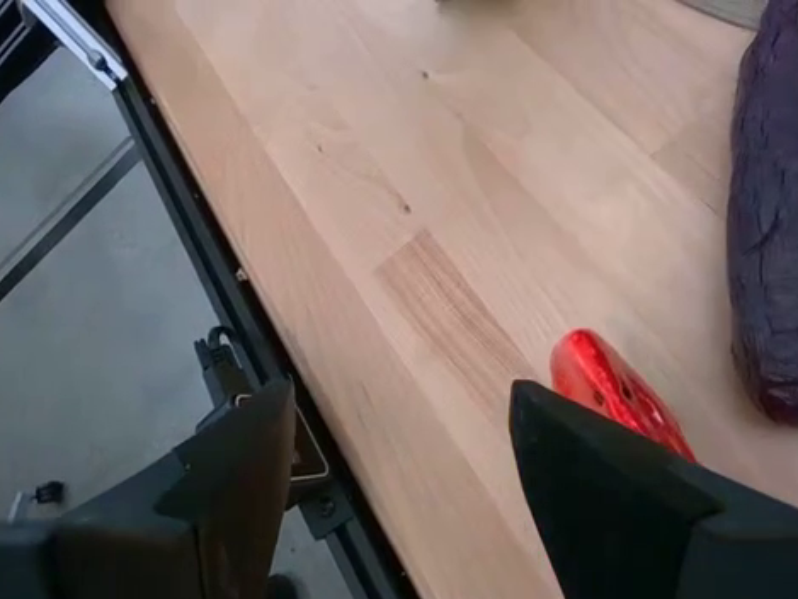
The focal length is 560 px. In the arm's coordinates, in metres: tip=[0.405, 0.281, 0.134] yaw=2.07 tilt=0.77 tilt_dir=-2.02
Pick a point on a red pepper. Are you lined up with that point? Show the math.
Red pepper: pixel (596, 380)
Spot straight below the gripper: (554, 424)
Error right in the image ≈ 0.025 m
Error up in the image ≈ 0.011 m
Image right, in the arm's axes = (cos(yaw), sin(yaw)) = (cos(2.07), sin(2.07)) = (-0.479, 0.878)
Image up, in the arm's axes = (-sin(yaw), cos(yaw)) = (-0.878, -0.479)
Move = error right × image right + error up × image up = 0.025 × (-0.479, 0.878) + 0.011 × (-0.878, -0.479) = (-0.022, 0.017) m
New position = tip + move = (0.405, 0.281) + (-0.022, 0.017) = (0.383, 0.298) m
Distance to move = √((-0.022)² + 0.017²) = 0.028 m
Lined up (within 0.02 m)? 0.028 ≥ 0.02, so no
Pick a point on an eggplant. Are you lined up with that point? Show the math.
Eggplant: pixel (797, 329)
Spot straight below the gripper: (554, 424)
Error right in the image ≈ 0.082 m
Error up in the image ≈ 0.027 m
Image right, in the arm's axes = (cos(yaw), sin(yaw)) = (cos(2.07), sin(2.07)) = (-0.479, 0.878)
Image up, in the arm's axes = (-sin(yaw), cos(yaw)) = (-0.878, -0.479)
Move = error right × image right + error up × image up = 0.082 × (-0.479, 0.878) + 0.027 × (-0.878, -0.479) = (-0.063, 0.059) m
New position = tip + move = (0.405, 0.281) + (-0.063, 0.059) = (0.342, 0.340) m
Distance to move = √((-0.063)² + 0.059²) = 0.086 m
Lined up (within 0.02 m)? 0.086 ≥ 0.02, so no
